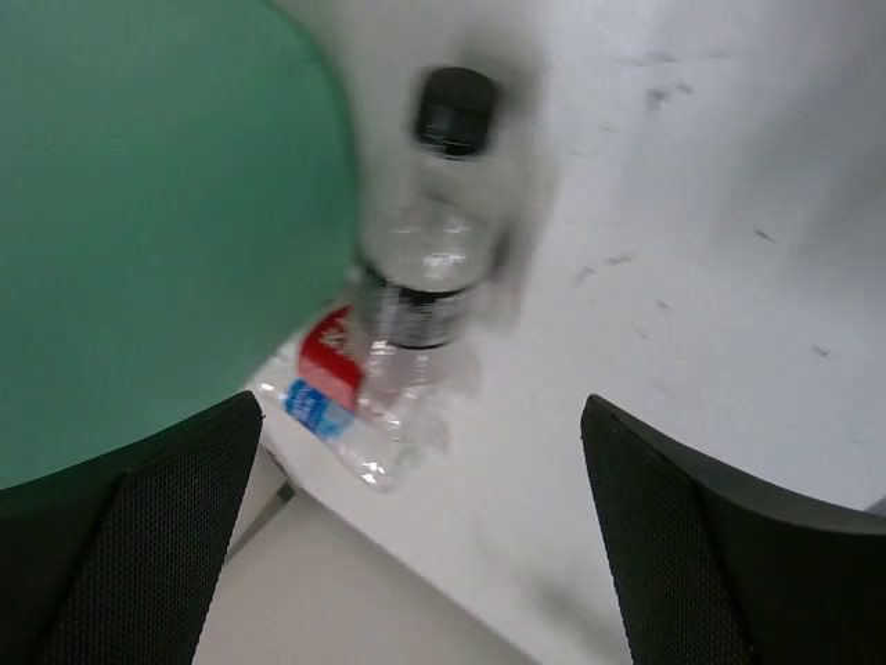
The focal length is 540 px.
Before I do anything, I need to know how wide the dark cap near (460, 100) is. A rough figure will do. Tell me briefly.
The real width of the dark cap near (460, 100) is roughly 25 millimetres.
